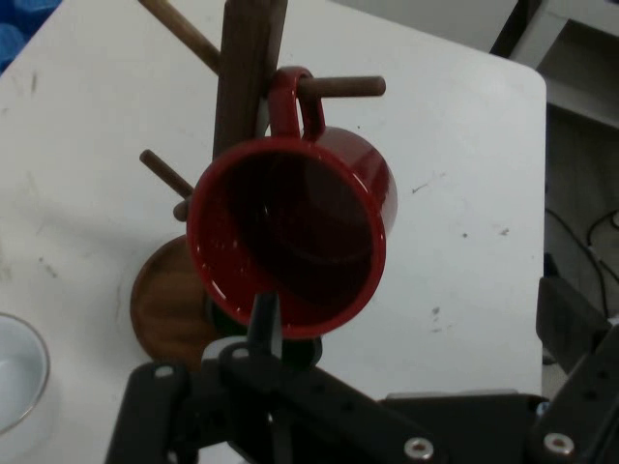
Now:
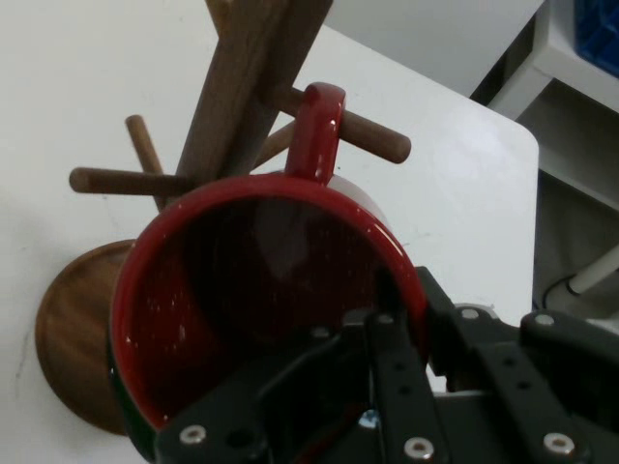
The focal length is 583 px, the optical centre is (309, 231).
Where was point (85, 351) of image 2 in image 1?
[166, 290]
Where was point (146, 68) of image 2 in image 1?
[185, 62]
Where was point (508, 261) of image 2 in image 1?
[520, 191]
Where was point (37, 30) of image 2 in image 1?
[93, 43]
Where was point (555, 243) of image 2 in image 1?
[596, 181]
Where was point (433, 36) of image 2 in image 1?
out of view
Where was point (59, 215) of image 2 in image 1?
[132, 190]
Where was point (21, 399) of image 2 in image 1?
[123, 330]
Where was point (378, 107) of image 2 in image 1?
[390, 69]
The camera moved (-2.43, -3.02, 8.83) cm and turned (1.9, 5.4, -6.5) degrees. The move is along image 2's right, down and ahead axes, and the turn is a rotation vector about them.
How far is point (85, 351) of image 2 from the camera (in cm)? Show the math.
Same point in image 1: (166, 290)
Lens distortion: small
With the camera's turn undone = (166, 290) rotated by (-1.9, -5.4, 6.5) degrees = (99, 291)
Shift in y = 291 - 351 = -60 px
Pixels from centre = 291 - 231 = 60 px
Depth = (focal length * move down - pixels from centre * move ahead) / shift = (583 * (-3.02) - 60 * 8.83) / (-60) = (-1760.66 - 529.8) / (-60) = -2290.46 / (-60) = 38.2 cm
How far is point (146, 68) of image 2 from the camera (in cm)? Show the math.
Same point in image 1: (185, 62)
Lens distortion: small
With the camera's turn undone = (185, 62) rotated by (-1.9, -5.4, 6.5) degrees = (147, 63)
Shift in y = 63 - 68 = -5 px, too small to triangulate
Depth ~ 54.9 cm
